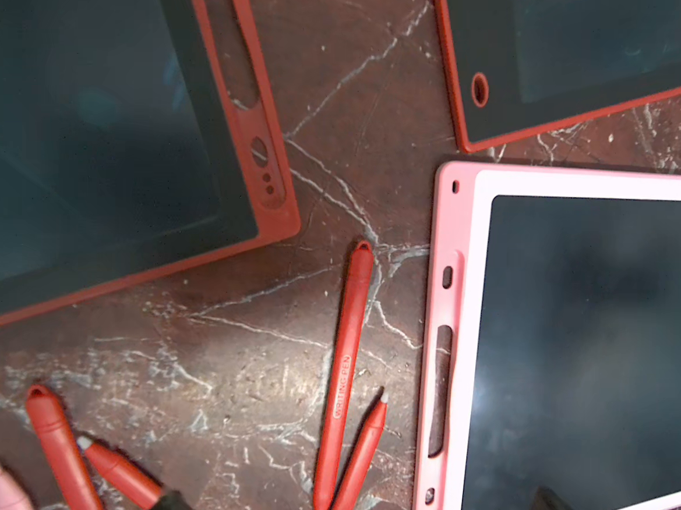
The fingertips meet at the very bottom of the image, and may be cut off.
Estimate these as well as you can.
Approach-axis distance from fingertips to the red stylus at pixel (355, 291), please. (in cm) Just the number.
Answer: 7.1
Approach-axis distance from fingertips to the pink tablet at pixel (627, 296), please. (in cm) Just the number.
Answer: 11.0
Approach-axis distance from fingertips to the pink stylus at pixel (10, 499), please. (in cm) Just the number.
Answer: 2.3
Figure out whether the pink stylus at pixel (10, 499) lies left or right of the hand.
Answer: left
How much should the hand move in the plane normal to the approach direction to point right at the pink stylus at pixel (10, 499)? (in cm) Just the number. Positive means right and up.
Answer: -11.6, -3.1
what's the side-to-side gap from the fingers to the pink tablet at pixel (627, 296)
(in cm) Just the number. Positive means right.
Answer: 13.5
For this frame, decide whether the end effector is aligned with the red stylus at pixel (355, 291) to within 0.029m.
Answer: yes
